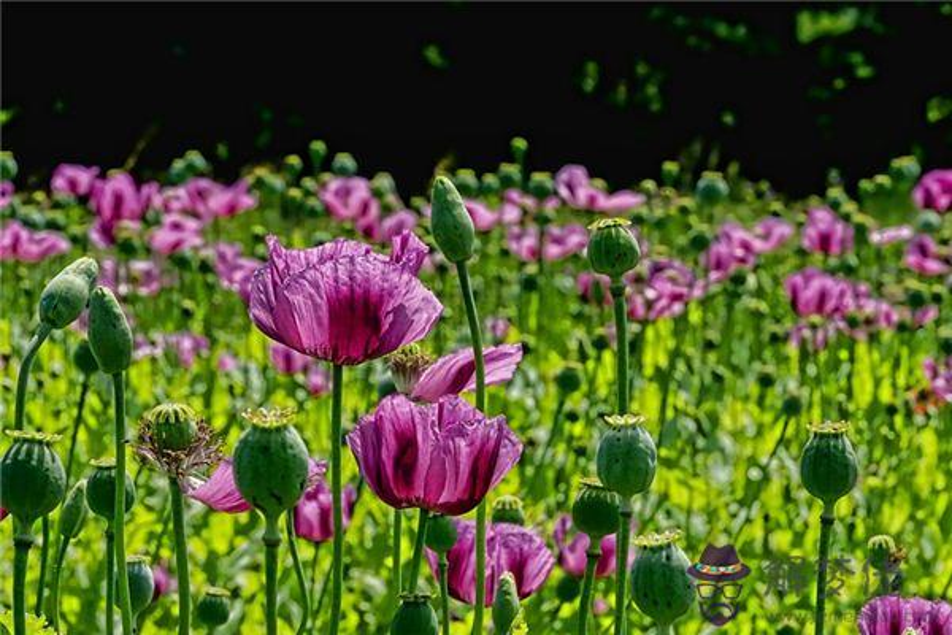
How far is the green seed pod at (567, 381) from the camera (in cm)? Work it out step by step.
Edge pixels: (568, 364), (568, 394)
Real size ≈ 2.4 cm
Apparent size = 394 - 364 = 30 px
Focal length ≈ 4260 px
Distance = focal length · real size / apparent size = 4260 · 2.4 / 30 = 340.8 cm
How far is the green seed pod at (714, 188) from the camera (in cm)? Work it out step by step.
Edge pixels: (695, 189), (729, 189)
Real size ≈ 4.0 cm
Apparent size = 729 - 695 = 34 px
Distance = focal length · real size / apparent size = 4260 · 4.0 / 34 = 501.2 cm
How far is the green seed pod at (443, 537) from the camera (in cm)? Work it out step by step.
Edge pixels: (441, 515), (441, 554)
Real size ≈ 2.3 cm
Apparent size = 554 - 515 = 39 px
Distance = focal length · real size / apparent size = 4260 · 2.3 / 39 = 251.2 cm
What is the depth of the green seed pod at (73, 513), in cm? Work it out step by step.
Edge pixels: (84, 480), (62, 537)
Real size ≈ 3.5 cm
Apparent size = √((84 - 62)² + (537 - 480)²) = 61 px
Distance = focal length · real size / apparent size = 4260 · 3.5 / 61 = 244.4 cm
